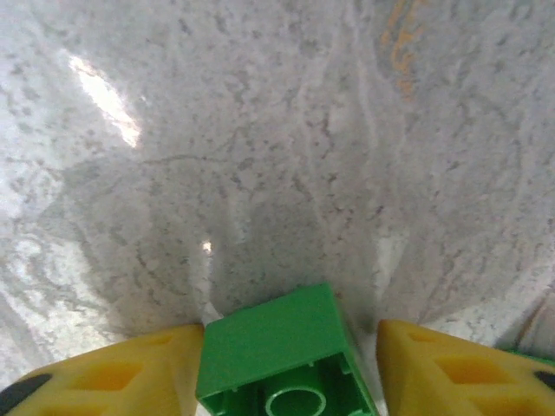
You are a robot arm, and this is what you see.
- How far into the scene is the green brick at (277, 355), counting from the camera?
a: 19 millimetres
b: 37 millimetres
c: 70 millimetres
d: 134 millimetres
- c
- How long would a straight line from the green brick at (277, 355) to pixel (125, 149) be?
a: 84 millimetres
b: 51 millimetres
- b
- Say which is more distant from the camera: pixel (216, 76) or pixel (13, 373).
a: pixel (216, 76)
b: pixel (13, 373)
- b
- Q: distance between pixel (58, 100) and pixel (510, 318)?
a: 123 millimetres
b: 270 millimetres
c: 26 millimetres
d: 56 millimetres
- a
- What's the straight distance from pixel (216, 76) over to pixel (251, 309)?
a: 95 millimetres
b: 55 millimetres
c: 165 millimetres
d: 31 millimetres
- b
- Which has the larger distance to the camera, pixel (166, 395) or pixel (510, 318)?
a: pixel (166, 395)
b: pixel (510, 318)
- b
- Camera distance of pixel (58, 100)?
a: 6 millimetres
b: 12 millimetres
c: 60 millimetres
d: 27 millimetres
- c
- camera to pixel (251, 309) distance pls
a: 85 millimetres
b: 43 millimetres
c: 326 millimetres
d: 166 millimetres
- a
